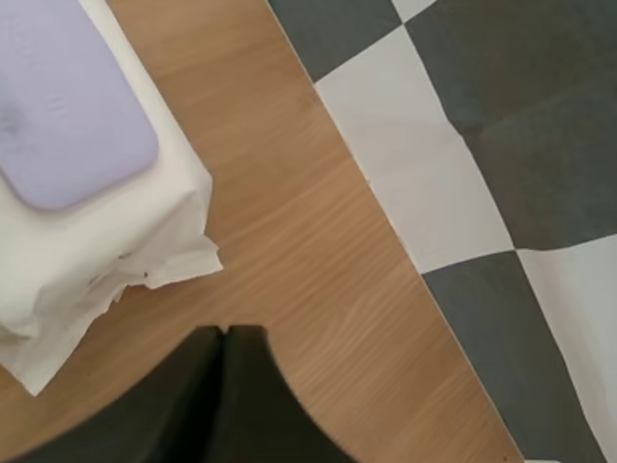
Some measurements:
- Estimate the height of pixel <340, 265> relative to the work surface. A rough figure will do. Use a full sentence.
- Relative to the work surface, the height of pixel <340, 265> is 0 mm.
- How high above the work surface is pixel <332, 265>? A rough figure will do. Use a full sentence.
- Measured up from the work surface, pixel <332, 265> is at 0 mm.
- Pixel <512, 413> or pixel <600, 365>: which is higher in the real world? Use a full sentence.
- Of pixel <512, 413> and pixel <600, 365>, pixel <600, 365> is higher.
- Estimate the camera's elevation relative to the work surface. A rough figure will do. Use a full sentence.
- The lens's height over the work surface is 326 mm.
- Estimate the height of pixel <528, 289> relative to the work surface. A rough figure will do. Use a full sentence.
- Pixel <528, 289> is 85 mm above the work surface.
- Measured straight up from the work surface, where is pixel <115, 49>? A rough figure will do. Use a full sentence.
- Measured up from the work surface, pixel <115, 49> is at 74 mm.
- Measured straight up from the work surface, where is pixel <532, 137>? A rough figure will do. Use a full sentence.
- Measured up from the work surface, pixel <532, 137> is at 143 mm.
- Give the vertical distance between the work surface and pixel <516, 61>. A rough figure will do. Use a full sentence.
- Pixel <516, 61> is 155 mm above the work surface.
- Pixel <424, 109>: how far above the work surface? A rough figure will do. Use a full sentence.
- Measured up from the work surface, pixel <424, 109> is at 73 mm.
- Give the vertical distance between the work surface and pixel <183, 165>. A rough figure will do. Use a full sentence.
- Pixel <183, 165> is 68 mm above the work surface.
